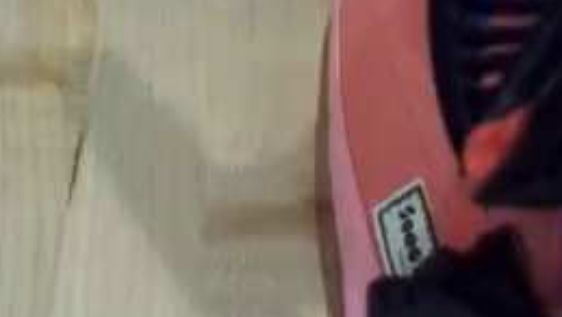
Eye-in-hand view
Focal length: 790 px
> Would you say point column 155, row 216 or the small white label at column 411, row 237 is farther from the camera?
point column 155, row 216
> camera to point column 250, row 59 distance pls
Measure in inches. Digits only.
12.5
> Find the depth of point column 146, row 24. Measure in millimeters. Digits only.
322
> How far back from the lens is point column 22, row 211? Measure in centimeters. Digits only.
27.1
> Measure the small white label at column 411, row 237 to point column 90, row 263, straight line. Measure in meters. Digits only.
0.114
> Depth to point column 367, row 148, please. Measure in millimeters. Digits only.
216
